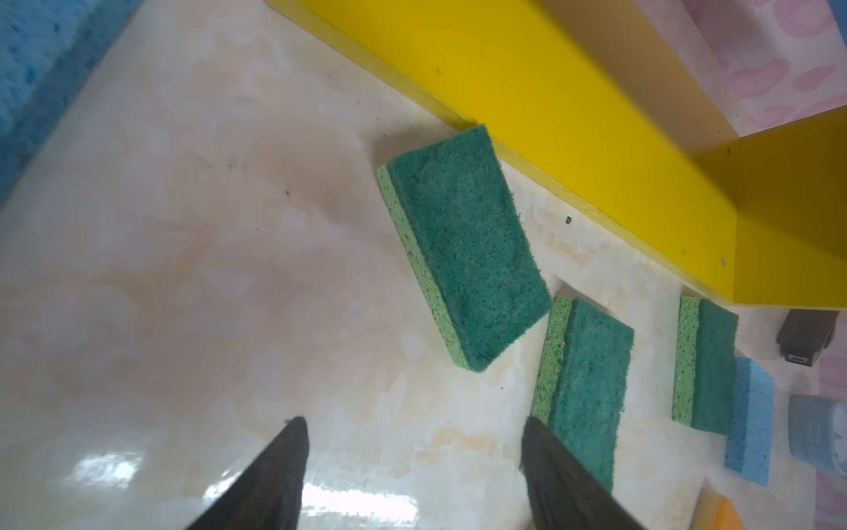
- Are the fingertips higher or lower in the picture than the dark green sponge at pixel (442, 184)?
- lower
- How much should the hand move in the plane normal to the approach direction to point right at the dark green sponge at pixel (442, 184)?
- 0.7 in to the right; 2.0 in up
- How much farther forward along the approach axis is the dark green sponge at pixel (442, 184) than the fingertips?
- 3.9 in
